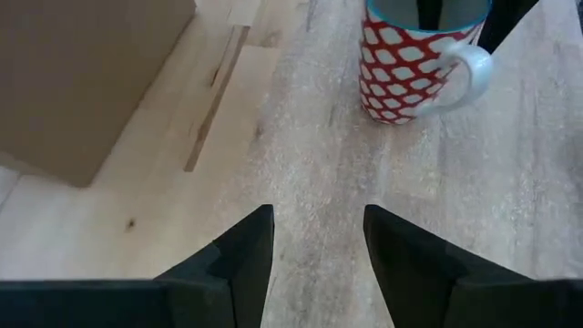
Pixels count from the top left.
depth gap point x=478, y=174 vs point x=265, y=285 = 16.7 centimetres.
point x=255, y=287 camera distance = 7.7 centimetres.
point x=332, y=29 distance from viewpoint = 33.2 centimetres.
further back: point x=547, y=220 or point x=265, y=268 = Point x=547, y=220.
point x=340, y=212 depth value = 24.9 centimetres.
